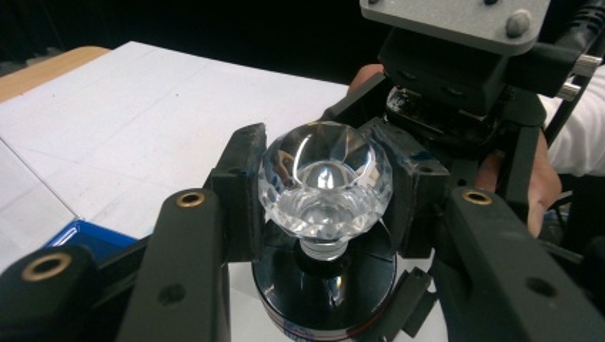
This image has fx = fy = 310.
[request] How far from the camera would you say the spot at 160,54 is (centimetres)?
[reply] 49.3 cm.
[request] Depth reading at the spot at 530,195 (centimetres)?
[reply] 13.2 cm.
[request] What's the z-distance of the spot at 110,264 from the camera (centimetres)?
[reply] 6.8 cm.
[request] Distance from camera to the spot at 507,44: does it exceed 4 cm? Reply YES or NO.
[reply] YES.
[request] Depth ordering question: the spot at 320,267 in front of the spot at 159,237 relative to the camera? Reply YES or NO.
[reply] NO.
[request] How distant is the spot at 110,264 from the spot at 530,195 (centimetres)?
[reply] 15.4 cm.
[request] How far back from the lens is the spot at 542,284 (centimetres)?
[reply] 5.2 cm.
